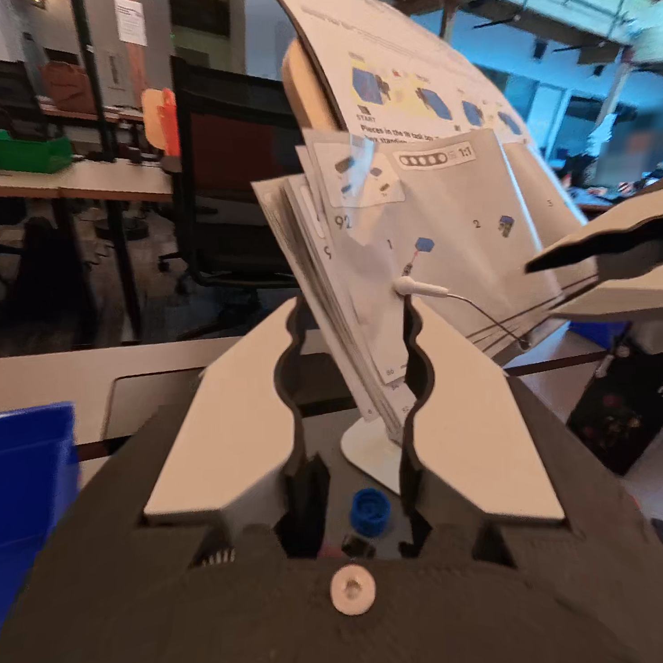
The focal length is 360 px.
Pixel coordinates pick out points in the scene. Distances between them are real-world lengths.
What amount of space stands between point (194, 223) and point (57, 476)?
1.164 metres

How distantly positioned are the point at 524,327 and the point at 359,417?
0.228 m

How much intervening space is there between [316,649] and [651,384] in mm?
411

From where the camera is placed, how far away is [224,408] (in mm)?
85

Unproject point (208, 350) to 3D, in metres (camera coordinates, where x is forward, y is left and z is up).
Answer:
(0.483, 0.155, -0.025)

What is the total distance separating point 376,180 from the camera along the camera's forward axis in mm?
193

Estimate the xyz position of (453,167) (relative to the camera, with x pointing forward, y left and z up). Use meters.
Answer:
(0.225, -0.078, 0.104)

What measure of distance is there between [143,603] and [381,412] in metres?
0.131

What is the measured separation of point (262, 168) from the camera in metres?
1.167

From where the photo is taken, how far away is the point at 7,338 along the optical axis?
164.4 cm

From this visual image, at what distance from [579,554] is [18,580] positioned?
33.0cm

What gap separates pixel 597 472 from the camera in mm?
65

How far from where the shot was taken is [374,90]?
0.768ft

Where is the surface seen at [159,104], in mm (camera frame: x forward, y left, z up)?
(1574, 698, 938)

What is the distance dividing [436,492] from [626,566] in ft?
0.097

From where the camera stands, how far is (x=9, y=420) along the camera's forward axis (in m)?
0.230

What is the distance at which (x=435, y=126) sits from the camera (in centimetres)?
26.5

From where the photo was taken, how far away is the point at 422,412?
0.264 ft
